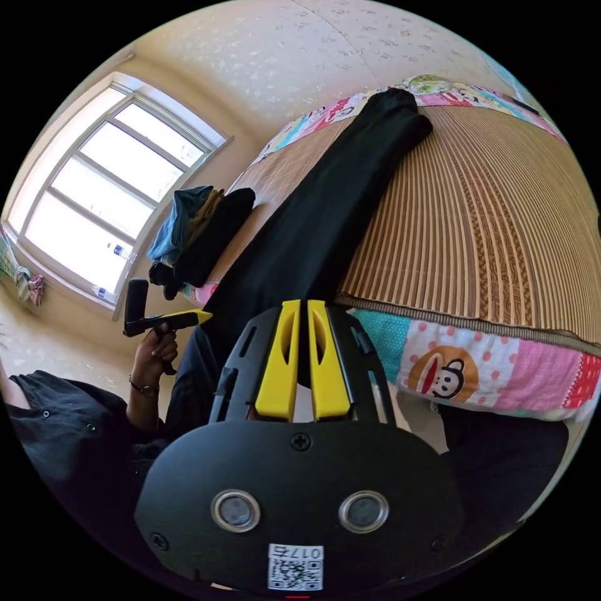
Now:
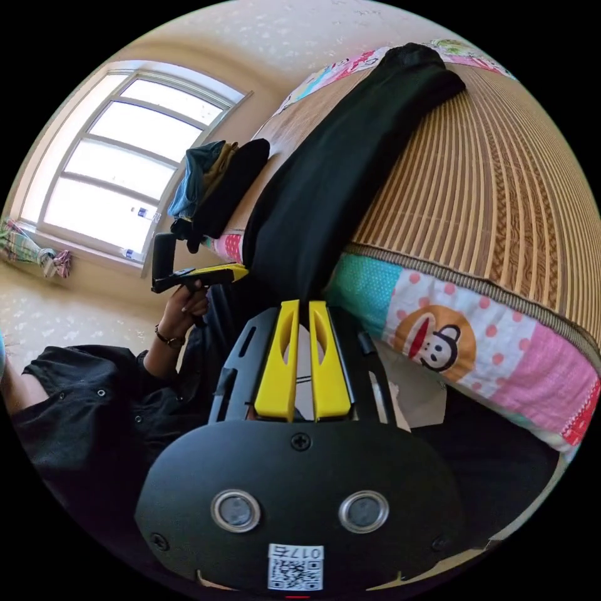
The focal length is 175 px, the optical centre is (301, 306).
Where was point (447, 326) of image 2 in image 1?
[452, 361]
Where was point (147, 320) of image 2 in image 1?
[117, 367]
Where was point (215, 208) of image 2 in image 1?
[199, 256]
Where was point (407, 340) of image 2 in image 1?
[420, 379]
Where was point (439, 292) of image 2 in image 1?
[443, 335]
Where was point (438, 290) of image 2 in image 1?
[442, 333]
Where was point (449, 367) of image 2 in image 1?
[457, 392]
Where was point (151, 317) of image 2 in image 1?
[120, 364]
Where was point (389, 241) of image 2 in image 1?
[395, 296]
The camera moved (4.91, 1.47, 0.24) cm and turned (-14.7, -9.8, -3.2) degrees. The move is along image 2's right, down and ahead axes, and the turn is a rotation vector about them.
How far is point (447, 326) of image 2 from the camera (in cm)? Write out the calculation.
In image 1: (452, 361)
Lens distortion: too large to triangulate
Depth ≈ 10.7 cm
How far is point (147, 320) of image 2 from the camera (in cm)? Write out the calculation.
In image 1: (117, 367)
Lens distortion: too large to triangulate
Depth ≈ 116.7 cm
